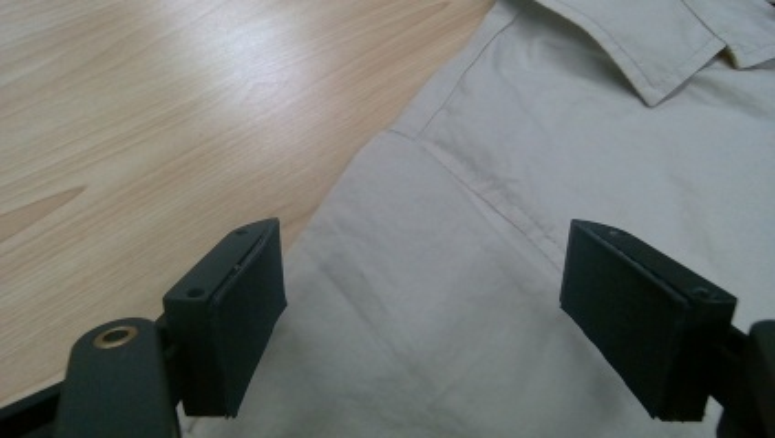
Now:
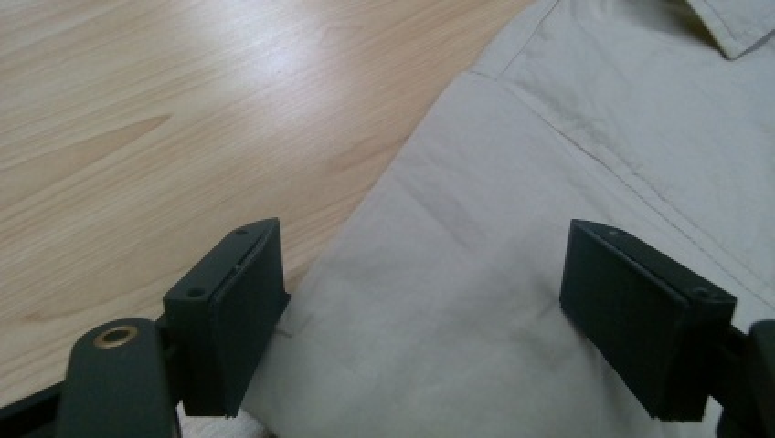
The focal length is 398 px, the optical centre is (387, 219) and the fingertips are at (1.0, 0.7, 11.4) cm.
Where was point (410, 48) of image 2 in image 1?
[334, 104]
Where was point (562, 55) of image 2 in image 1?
[481, 111]
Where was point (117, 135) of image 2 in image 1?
[28, 212]
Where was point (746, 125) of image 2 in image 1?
[662, 177]
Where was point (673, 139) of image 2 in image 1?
[589, 196]
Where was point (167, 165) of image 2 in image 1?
[77, 243]
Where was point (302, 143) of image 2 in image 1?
[215, 215]
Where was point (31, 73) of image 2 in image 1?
out of view
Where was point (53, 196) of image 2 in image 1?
out of view
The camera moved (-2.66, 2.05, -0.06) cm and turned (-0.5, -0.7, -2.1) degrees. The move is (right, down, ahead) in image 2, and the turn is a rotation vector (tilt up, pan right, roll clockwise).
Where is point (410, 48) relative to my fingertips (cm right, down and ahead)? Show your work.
Same point in image 1: (334, 104)
Lens distortion: small
With the camera's turn undone = (334, 104) rotated by (0.5, 0.7, 2.1) degrees = (343, 99)
Parallax in x = 343 - 410 = -67 px
Pixels from centre = 343 - 387 = -44 px
Depth = (focal length * move right - pixels from centre * move ahead) / parallax = (398 * (-2.66) - (-44) * (-0.06)) / (-67) = (-1058.68 - 2.64) / (-67) = -1061.32 / (-67) = 15.8 cm
Right of the camera = (x - centre x) * depth / focal length = (410 - 387) * 15.8 / 398 = 0.9 cm
Down from the camera = (y - centre y) * depth / focal length = (48 - 219) * 15.8 / 398 = -6.8 cm
Offset = (right, down, depth) - fingertips = (0.9, -6.8, 15.8) - (1.0, 0.7, 11.4) = (-0.1, -7.5, 4.4) cm
Between the fingers? no
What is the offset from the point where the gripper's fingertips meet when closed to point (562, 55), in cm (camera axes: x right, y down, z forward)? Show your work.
Same point in image 1: (481, 111)
Lens distortion: small
With the camera's turn undone = (481, 111) rotated by (0.5, 0.7, 2.1) degrees = (490, 111)
Parallax in x = 490 - 562 = -72 px
Pixels from centre = 490 - 387 = 103 px
Depth = (focal length * move right - pixels from centre * move ahead) / parallax = (398 * (-2.66) - 103 * (-0.06)) / (-72) = (-1058.68 - (-6.18)) / (-72) = -1052.5 / (-72) = 14.6 cm
Right of the camera = (x - centre x) * depth / focal length = (562 - 387) * 14.6 / 398 = 6.4 cm
Down from the camera = (y - centre y) * depth / focal length = (55 - 219) * 14.6 / 398 = -6.0 cm
Offset = (right, down, depth) - fingertips = (6.4, -6.0, 14.6) - (1.0, 0.7, 11.4) = (5.4, -6.7, 3.2) cm
Between the fingers? no
